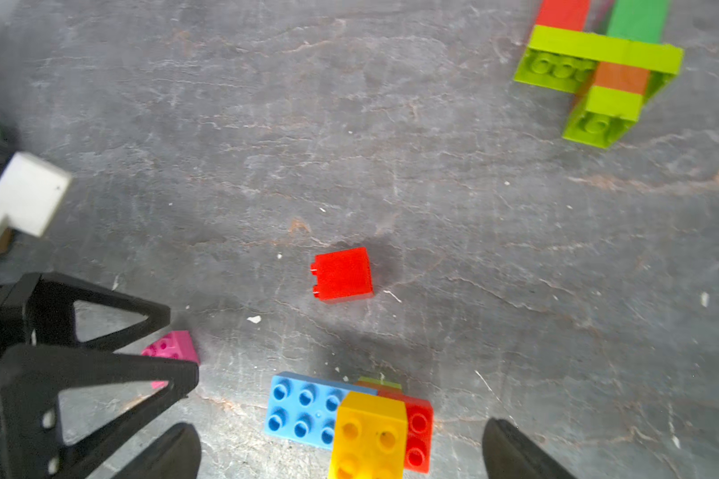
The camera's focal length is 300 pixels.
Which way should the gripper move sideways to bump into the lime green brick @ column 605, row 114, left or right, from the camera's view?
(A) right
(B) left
(A) right
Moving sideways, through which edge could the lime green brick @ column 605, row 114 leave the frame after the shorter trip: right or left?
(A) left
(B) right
(B) right
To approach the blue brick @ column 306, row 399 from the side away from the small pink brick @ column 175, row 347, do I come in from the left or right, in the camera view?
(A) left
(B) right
(B) right
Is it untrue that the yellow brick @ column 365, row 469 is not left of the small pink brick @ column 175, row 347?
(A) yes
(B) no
(B) no
